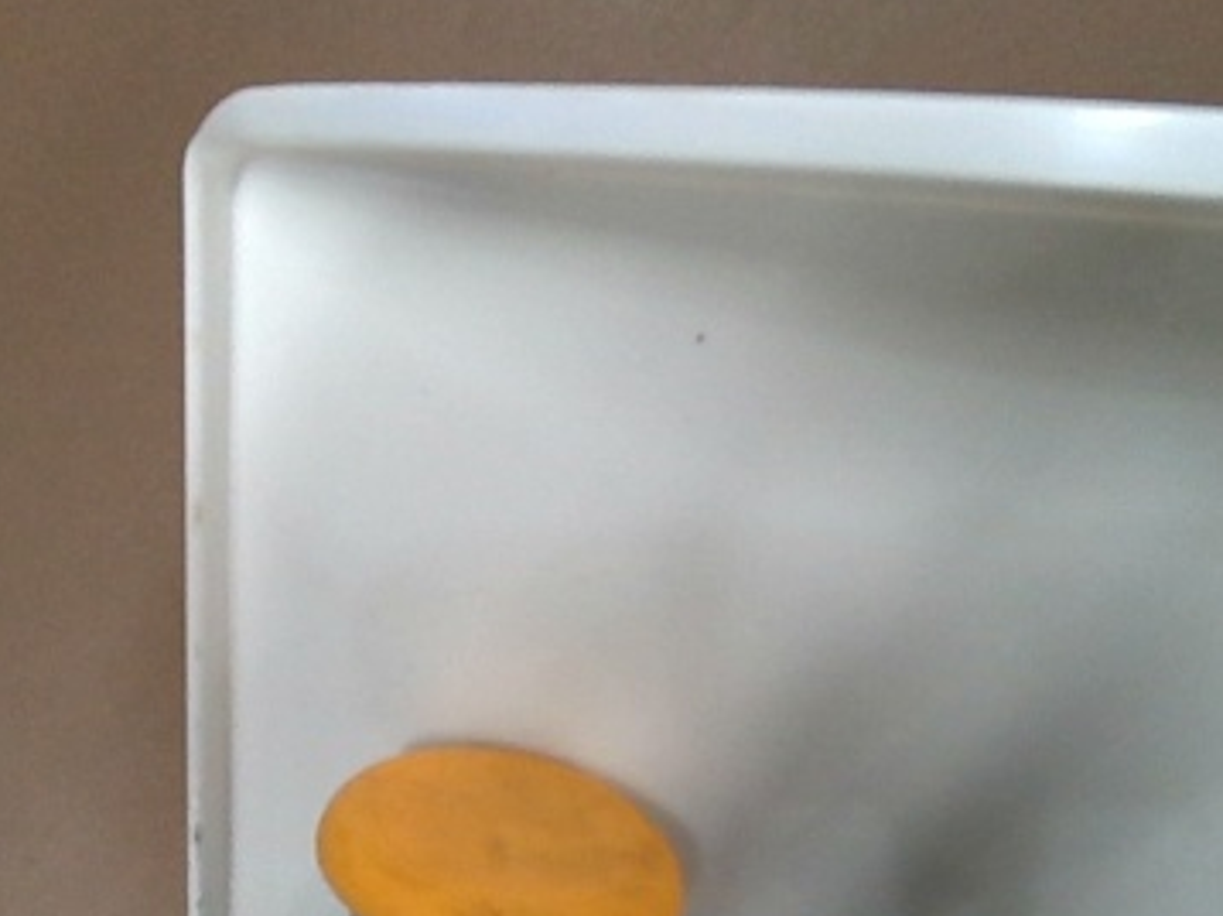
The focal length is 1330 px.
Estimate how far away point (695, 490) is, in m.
0.129
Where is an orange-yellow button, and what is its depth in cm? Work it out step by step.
Position in the image: (507, 873)
Endpoints: (326, 871), (681, 871)
Span in the image = 681 - 326 = 355 px
Physical span ≈ 3.4 cm
Distance from the camera = focal length × physical span / span in the image = 1330 × 3.4 / 355 = 12.7 cm
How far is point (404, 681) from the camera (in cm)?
14.4
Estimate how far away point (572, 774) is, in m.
0.137
